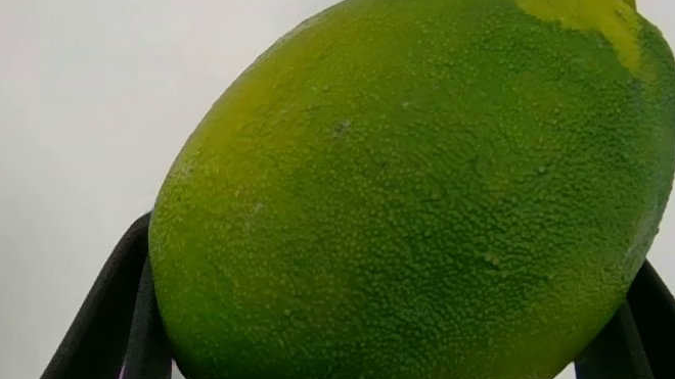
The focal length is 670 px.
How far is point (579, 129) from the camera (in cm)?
7.6
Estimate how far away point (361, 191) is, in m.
0.077
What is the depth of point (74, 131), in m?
0.350
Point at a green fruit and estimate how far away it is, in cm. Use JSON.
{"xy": [417, 186], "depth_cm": 7.5}
